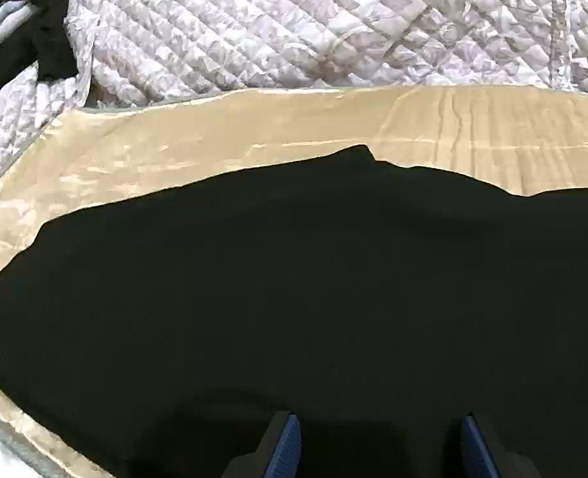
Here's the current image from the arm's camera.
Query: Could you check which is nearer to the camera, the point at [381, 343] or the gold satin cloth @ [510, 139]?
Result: The point at [381, 343]
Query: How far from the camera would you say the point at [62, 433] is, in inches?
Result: 5.6 in
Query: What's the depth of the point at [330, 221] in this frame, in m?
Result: 0.202 m
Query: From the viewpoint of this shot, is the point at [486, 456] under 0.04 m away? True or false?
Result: False
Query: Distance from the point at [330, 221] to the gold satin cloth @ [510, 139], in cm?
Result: 17.8 cm
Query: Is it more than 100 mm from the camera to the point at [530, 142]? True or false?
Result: True
